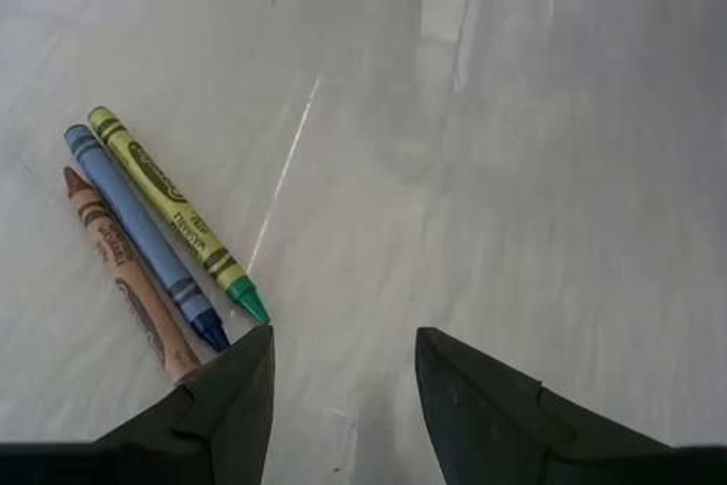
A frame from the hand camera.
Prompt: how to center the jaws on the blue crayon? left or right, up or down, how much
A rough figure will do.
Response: left 7cm, up 3cm

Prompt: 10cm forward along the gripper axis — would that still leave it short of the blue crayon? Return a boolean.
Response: false

